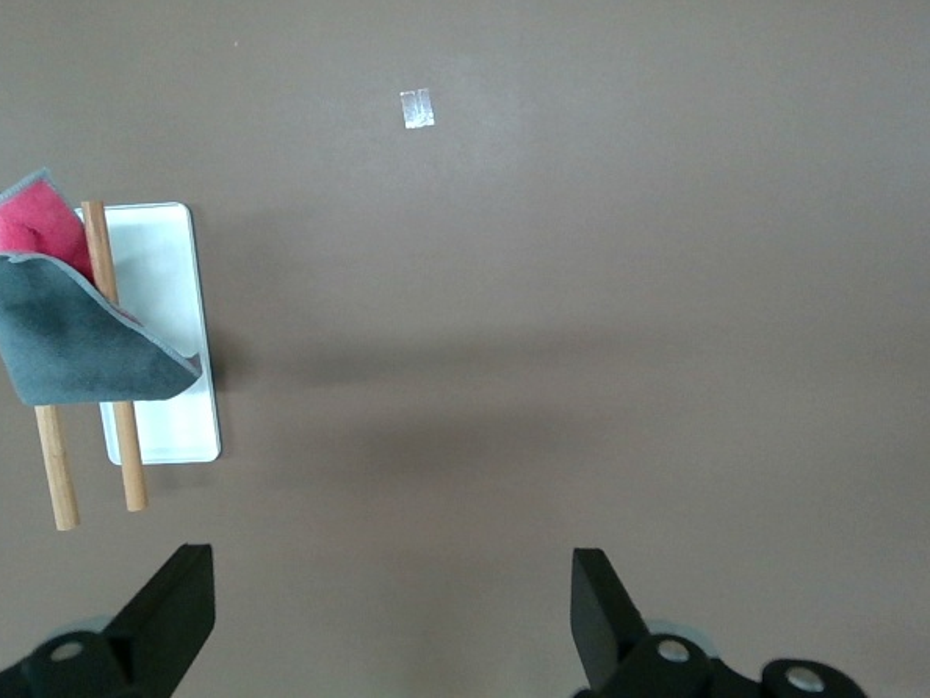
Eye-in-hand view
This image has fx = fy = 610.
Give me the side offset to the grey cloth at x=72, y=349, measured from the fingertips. Left: 9.5 in.
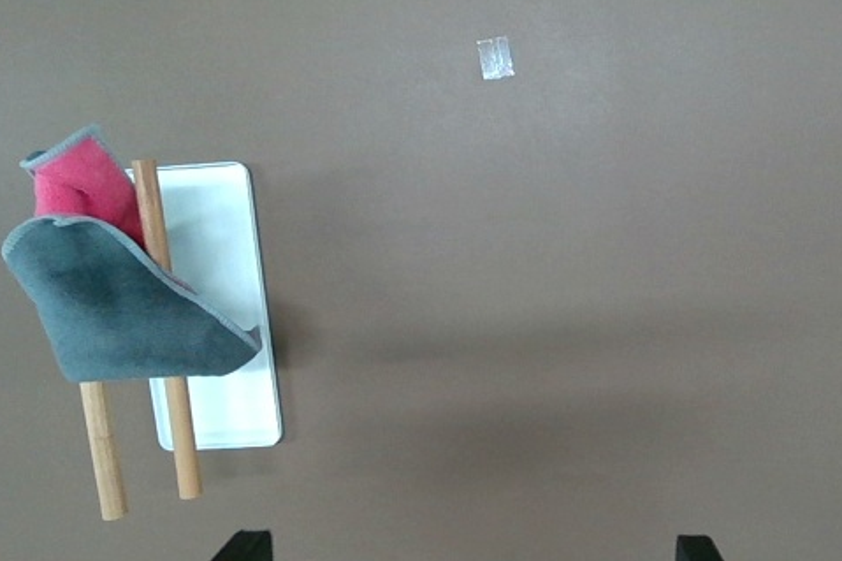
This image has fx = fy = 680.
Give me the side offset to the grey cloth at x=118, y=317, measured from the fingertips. Left: 9.7 in.
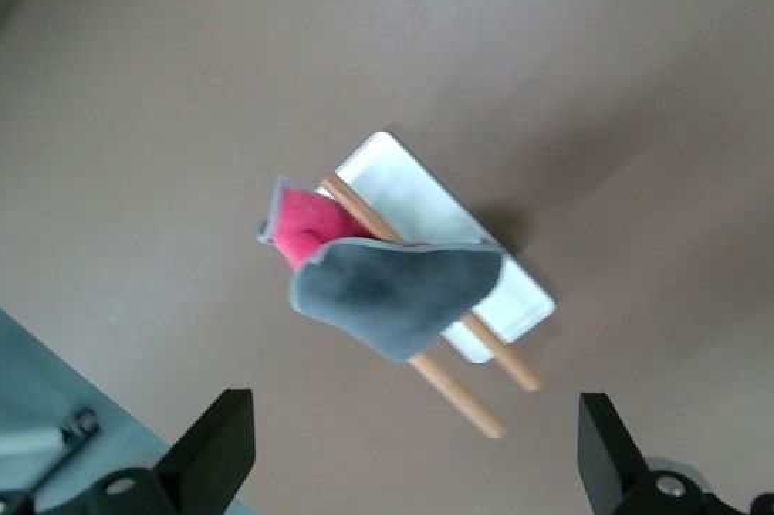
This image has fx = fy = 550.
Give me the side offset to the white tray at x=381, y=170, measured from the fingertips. Left: 2.3 in.
